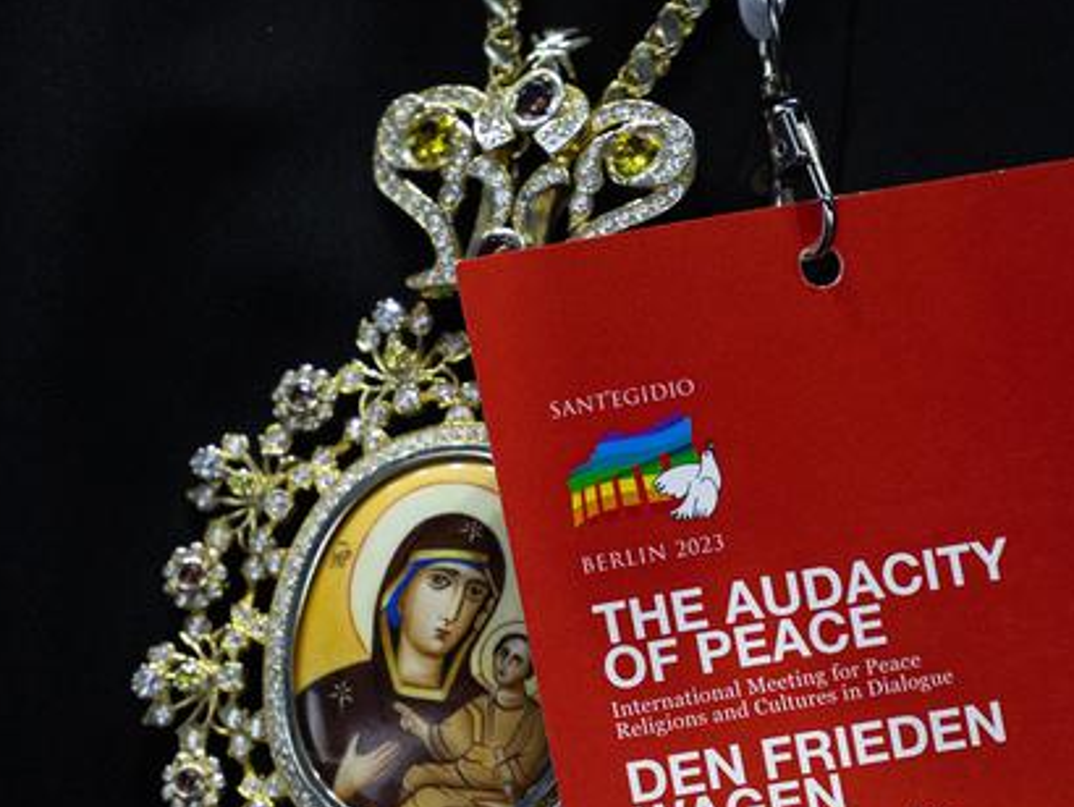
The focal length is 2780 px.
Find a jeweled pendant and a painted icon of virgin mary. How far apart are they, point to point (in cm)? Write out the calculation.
Jeweled pendant: pixel (362, 682), depth: about 42.7 cm
Painted icon of virgin mary: pixel (407, 664), depth: about 42.5 cm
Offset in the image plane: about 0.8 cm
Depth offset = 42.7 - 42.5 = 0.2 cm
Total distance = sqrt(offset in the image plane^2 + depth offset^2) = sqrt(0.8^2 + 0.2^2) = 0.8 cm
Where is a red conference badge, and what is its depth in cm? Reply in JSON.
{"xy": [902, 695], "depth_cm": 39.8}
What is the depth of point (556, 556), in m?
0.396
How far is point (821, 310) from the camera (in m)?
0.398
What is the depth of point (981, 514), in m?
0.399
